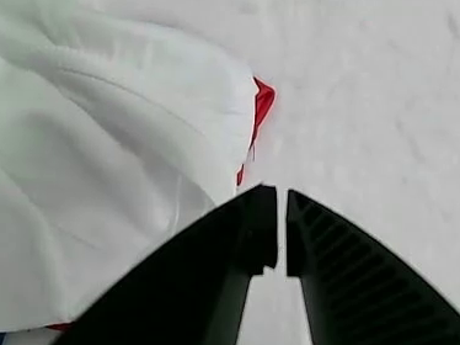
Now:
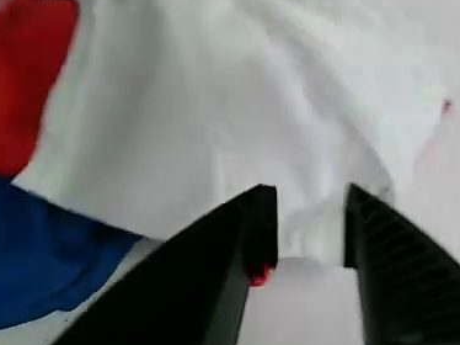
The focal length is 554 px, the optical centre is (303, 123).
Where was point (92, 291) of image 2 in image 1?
out of view
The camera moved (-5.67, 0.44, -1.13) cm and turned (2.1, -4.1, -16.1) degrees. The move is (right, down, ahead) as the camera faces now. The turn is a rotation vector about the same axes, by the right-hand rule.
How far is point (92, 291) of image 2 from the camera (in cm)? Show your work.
Match in image 1: out of view, so can't triangulate
Depth by eye: about 28.5 cm
